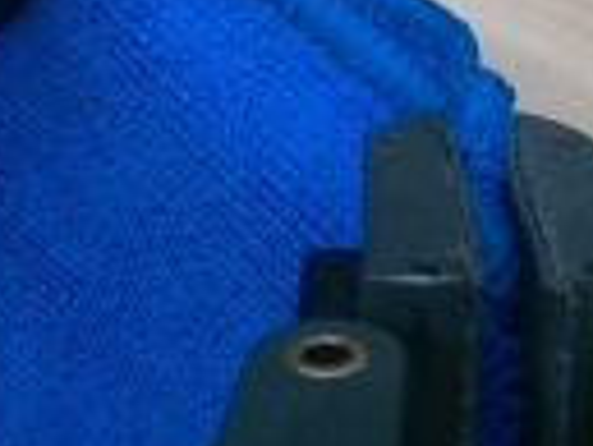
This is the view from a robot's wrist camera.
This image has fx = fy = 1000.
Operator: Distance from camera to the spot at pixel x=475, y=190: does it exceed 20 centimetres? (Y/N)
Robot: N
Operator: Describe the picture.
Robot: A close-up of bright blue woven fabric with dark gripper parts at the lower right, one with a metal-rimmed hole, and a pale surface in the top right corner.
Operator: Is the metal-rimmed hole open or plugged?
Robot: The hole looks open and dark inside.
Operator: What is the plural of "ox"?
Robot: The plural of "ox" is "oxen".
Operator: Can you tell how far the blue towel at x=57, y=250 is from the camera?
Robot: 12.2 centimetres
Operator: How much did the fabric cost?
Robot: The photo can't show what the fabric cost.
